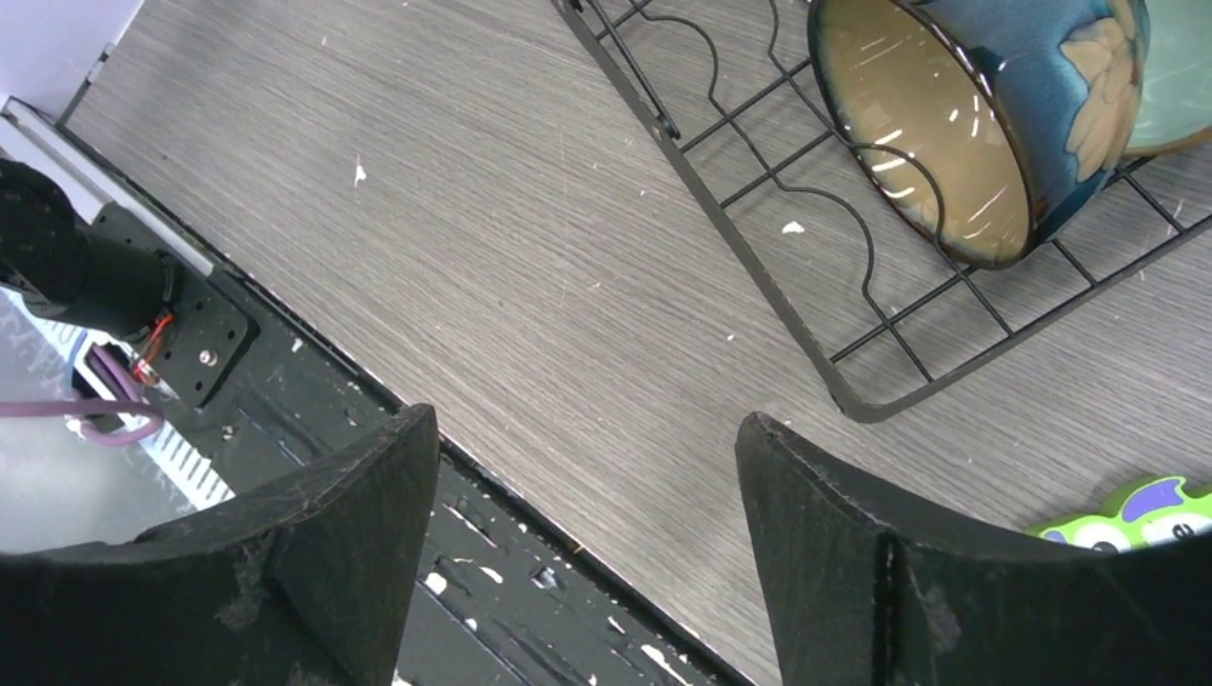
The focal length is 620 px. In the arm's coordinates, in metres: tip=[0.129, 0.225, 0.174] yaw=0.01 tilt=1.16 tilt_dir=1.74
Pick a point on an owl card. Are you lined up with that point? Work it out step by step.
Owl card: pixel (1145, 519)
Spot straight below the gripper: (706, 468)
Error right in the picture ≈ 0.164 m
Error up in the picture ≈ -0.025 m
Picture right, in the arm's axes = (cos(yaw), sin(yaw)) = (cos(0.01), sin(0.01)) = (1.000, 0.010)
Picture up, in the arm's axes = (-sin(yaw), cos(yaw)) = (-0.010, 1.000)
Move = error right × picture right + error up × picture up = 0.164 × (1.000, 0.010) + (-0.025) × (-0.010, 1.000) = (0.164, -0.023) m
New position = tip + move = (0.129, 0.225) + (0.164, -0.023) = (0.293, 0.202) m
Distance to move = √(0.164² + (-0.023)²) = 0.166 m
Lined up (within 0.02 m)? 0.166 ≥ 0.02, so no
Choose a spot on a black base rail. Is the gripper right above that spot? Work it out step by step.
Black base rail: pixel (473, 573)
Spot straight below the gripper: (706, 468)
Error right in the picture ≈ -0.126 m
Error up in the picture ≈ -0.051 m
Picture right, in the arm's axes = (cos(yaw), sin(yaw)) = (cos(0.01), sin(0.01)) = (1.000, 0.010)
Picture up, in the arm's axes = (-sin(yaw), cos(yaw)) = (-0.010, 1.000)
Move = error right × picture right + error up × picture up = -0.126 × (1.000, 0.010) + (-0.051) × (-0.010, 1.000) = (-0.125, -0.052) m
New position = tip + move = (0.129, 0.225) + (-0.125, -0.052) = (0.004, 0.173) m
Distance to move = √((-0.125)² + (-0.052)²) = 0.135 m
Lined up (within 0.02 m)? 0.135 ≥ 0.02, so no
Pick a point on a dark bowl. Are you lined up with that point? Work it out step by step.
Dark bowl: pixel (988, 116)
Spot straight below the gripper: (706, 468)
Error right in the picture ≈ 0.108 m
Error up in the picture ≈ 0.089 m
Picture right, in the arm's axes = (cos(yaw), sin(yaw)) = (cos(0.01), sin(0.01)) = (1.000, 0.010)
Picture up, in the arm's axes = (-sin(yaw), cos(yaw)) = (-0.010, 1.000)
Move = error right × picture right + error up × picture up = 0.108 × (1.000, 0.010) + 0.089 × (-0.010, 1.000) = (0.107, 0.090) m
New position = tip + move = (0.129, 0.225) + (0.107, 0.090) = (0.236, 0.315) m
Distance to move = √(0.107² + 0.090²) = 0.140 m
Lined up (within 0.02 m)? 0.140 ≥ 0.02, so no
